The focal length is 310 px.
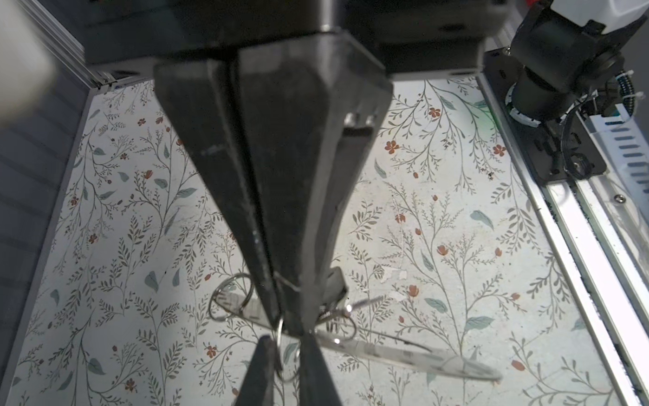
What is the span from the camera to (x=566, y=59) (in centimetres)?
31.3

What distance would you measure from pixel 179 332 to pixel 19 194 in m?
0.37

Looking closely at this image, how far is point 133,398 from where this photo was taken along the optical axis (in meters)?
0.38

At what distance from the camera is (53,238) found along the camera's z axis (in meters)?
0.48

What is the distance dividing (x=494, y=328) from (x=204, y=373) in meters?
0.33

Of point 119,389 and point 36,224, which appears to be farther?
point 36,224

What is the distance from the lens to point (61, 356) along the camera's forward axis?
41.0cm

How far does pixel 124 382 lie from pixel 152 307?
0.09m

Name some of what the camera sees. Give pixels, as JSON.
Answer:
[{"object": "small split ring", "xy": [277, 341]}]

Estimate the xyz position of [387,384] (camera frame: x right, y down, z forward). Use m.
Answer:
(0.062, 0.174, 0.354)

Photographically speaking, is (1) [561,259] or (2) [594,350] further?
(1) [561,259]

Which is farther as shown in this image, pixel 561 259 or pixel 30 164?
pixel 30 164

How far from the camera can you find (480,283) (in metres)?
0.38

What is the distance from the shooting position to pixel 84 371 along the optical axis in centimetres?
39.9

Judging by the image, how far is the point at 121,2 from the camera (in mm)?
64

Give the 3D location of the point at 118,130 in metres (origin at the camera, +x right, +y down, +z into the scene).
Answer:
(-0.397, -0.131, 0.547)

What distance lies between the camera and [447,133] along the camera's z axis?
44.4cm

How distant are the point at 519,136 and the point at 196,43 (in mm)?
450
